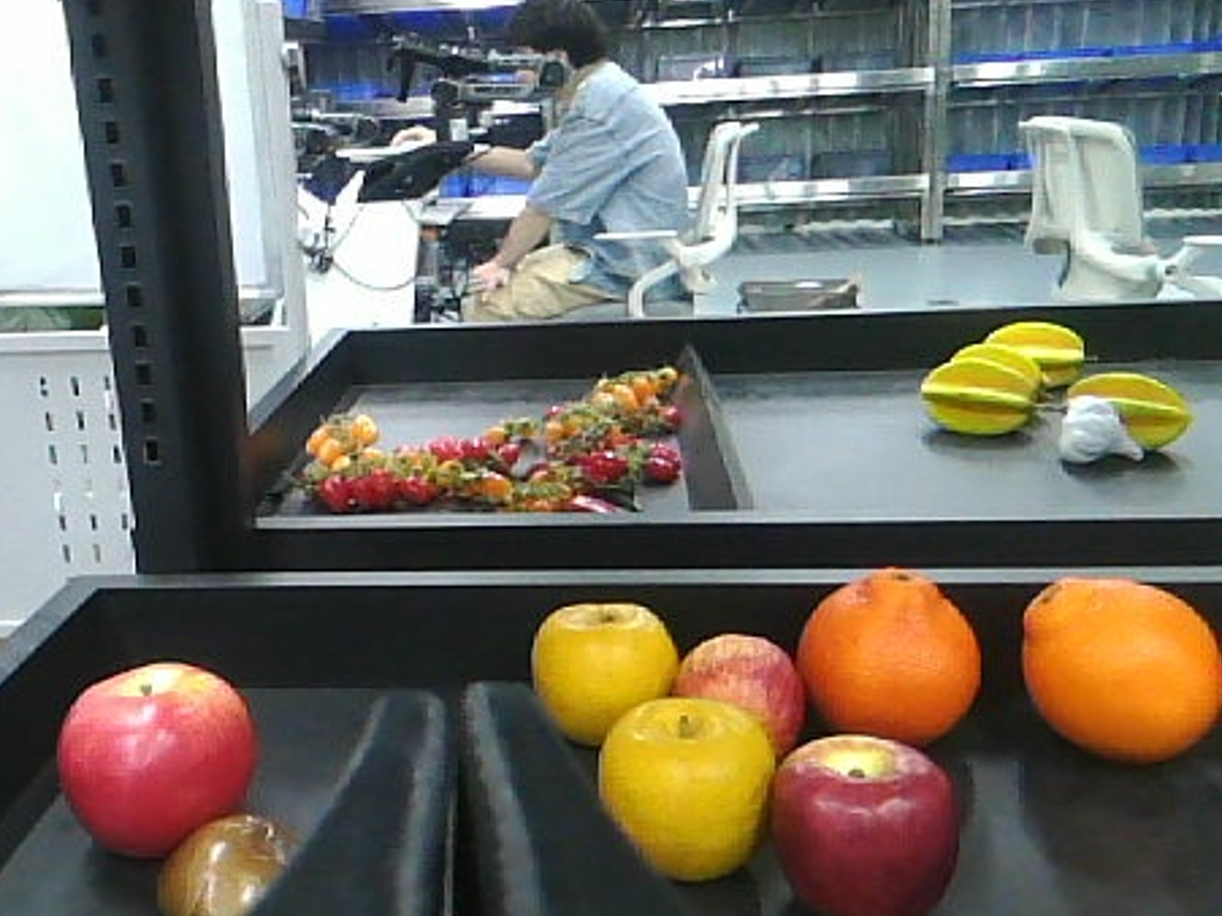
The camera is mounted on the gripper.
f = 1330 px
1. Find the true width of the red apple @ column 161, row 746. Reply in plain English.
Something like 9.3 cm.
